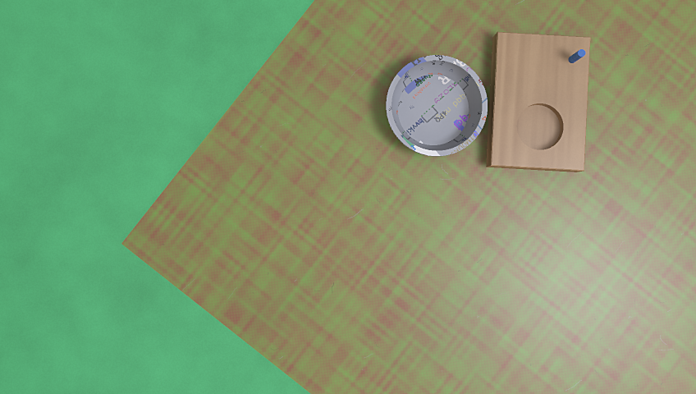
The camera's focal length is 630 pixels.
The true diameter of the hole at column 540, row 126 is 29 mm.
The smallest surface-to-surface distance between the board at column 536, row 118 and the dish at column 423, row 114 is 5 mm.
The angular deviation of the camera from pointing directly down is 2°.
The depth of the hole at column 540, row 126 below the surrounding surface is 6 mm.
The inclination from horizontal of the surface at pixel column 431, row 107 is 0°.
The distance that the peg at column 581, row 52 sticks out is 16 mm.
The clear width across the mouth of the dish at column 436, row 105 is 55 mm.
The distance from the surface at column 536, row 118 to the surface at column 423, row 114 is 70 mm.
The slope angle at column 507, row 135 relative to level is 0°.
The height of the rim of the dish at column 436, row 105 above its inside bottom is 16 mm.
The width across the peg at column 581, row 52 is 5 mm.
